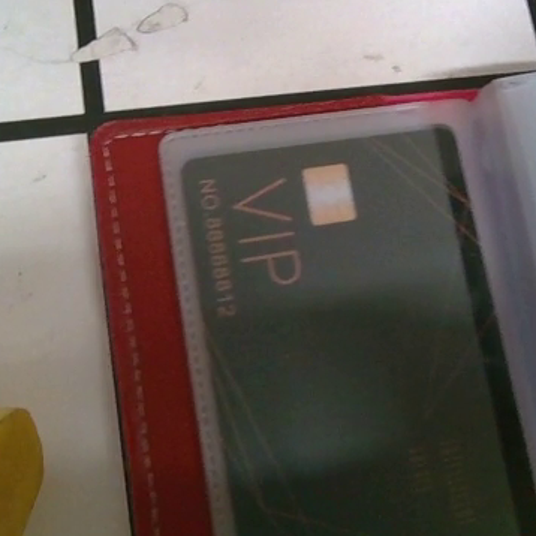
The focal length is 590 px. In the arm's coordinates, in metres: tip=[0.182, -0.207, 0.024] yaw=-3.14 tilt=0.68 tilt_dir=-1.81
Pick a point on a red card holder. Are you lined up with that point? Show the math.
Red card holder: at (153, 385)
Where the gripper would land if lowered straight down: (315, 428)
Error right in the image ≈ -0.029 m
Error up in the image ≈ 0.008 m
Image right, in the arm's axes = (cos(yaw), sin(yaw)) = (cos(-3.14), sin(-3.14)) = (-1.000, -0.002)
Image up, in the arm's axes = (-sin(yaw), cos(yaw)) = (0.002, -1.000)
Move = error right · image right + error up · image up = -0.029 · (-1.000, -0.002) + 0.008 · (0.002, -1.000) = (0.029, -0.008) m
Target = tip + move = (0.182, -0.207) + (0.029, -0.008) = (0.211, -0.215) m
Length of the move = √(0.029² + (-0.008)²) = 0.030 m
Lined up (within 0.02 m)? 0.030 ≥ 0.02, so no
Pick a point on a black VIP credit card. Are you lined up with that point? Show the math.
Black VIP credit card: at (373, 457)
Where the gripper would land if lowered straight down: (315, 428)
Error right in the image ≈ 0.011 m
Error up in the image ≈ -0.005 m
Image right, in the arm's axes = (cos(yaw), sin(yaw)) = (cos(-3.14), sin(-3.14)) = (-1.000, -0.002)
Image up, in the arm's axes = (-sin(yaw), cos(yaw)) = (0.002, -1.000)
Move = error right · image right + error up · image up = 0.011 · (-1.000, -0.002) + (-0.005) · (0.002, -1.000) = (-0.011, 0.005) m
Target = tip + move = (0.182, -0.207) + (-0.011, 0.005) = (0.171, -0.202) m
Length of the move = √((-0.011)² + 0.005²) = 0.012 m
Lined up (within 0.02 m)? 0.012 < 0.02, so yes
